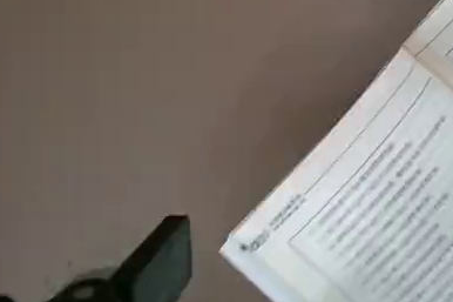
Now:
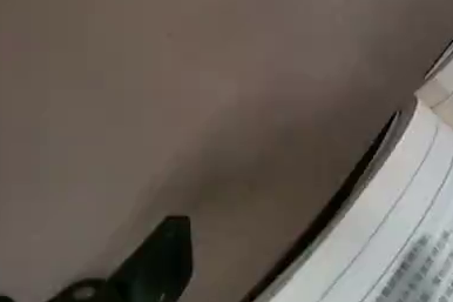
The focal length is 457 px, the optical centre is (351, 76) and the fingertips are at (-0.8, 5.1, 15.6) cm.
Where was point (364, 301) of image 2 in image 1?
[348, 183]
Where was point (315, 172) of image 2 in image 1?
[325, 102]
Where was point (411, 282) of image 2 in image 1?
[381, 174]
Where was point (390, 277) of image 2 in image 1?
[366, 169]
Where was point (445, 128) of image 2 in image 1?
[420, 69]
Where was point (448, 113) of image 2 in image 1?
[427, 58]
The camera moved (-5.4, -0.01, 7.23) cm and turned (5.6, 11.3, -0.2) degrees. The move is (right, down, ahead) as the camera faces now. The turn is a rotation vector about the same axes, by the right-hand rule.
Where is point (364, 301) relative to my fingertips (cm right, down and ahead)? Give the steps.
Match in image 1: (348, 183)
Lens distortion: small
Corrected for the turn = (348, 183) rotated by (-5.6, -11.3, 0.2) degrees = (255, 234)
Parallax in x = 255 - 364 = -109 px
Pixels from centre = 255 - 351 = -96 px
Depth = (focal length * move right - pixels from centre * move ahead) / parallax = (457 * (-5.4) - (-96) * 7.23) / (-109) = (-2467.8 - (-694.08)) / (-109) = -1773.72 / (-109) = 16.3 cm
Right of the camera = (x - centre x) * depth / focal length = (364 - 351) * 16.3 / 457 = 0.5 cm
Down from the camera = (y - centre y) * depth / focal length = (301 - 76) * 16.3 / 457 = 8.0 cm
Offset = (right, down, depth) - fingertips = (0.5, 8.0, 16.3) - (-0.8, 5.1, 15.6) = (1.3, 2.9, 0.7) cm
Between the fingers? no
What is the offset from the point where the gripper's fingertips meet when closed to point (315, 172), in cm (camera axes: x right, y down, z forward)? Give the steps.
Match in image 1: (325, 102)
Lens distortion: small
Corrected for the turn = (325, 102) rotated by (-5.6, -11.3, 0.2) degrees = (231, 149)
Parallax in x = 231 - 315 = -84 px
Pixels from centre = 231 - 351 = -120 px
Depth = (focal length * move right - pixels from centre * move ahead) / parallax = (457 * (-5.4) - (-120) * 7.23) / (-84) = (-2467.8 - (-867.6)) / (-84) = -1600.2 / (-84) = 19.1 cm
Right of the camera = (x - centre x) * depth / focal length = (315 - 351) * 19.1 / 457 = -1.5 cm
Down from the camera = (y - centre y) * depth / focal length = (172 - 76) * 19.1 / 457 = 4.0 cm
Offset = (right, down, depth) - fingertips = (-1.5, 4.0, 19.1) - (-0.8, 5.1, 15.6) = (-0.7, -1.1, 3.5) cm
Between the fingers? no
